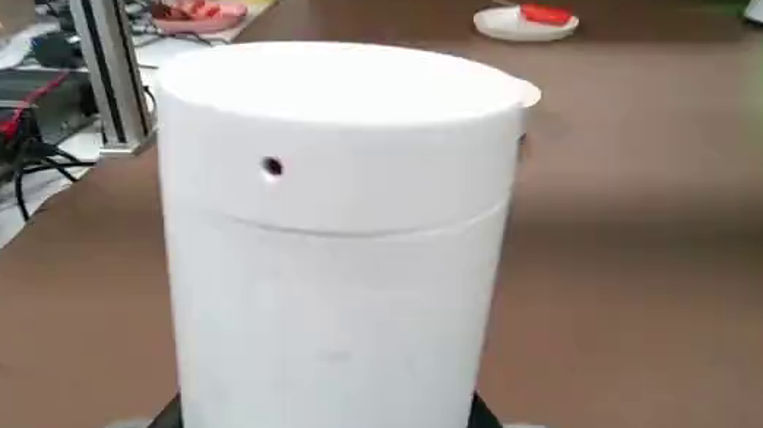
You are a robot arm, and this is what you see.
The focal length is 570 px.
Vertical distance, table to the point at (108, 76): 3.4 inches
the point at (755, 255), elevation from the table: 0.0 inches
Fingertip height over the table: 6.1 inches
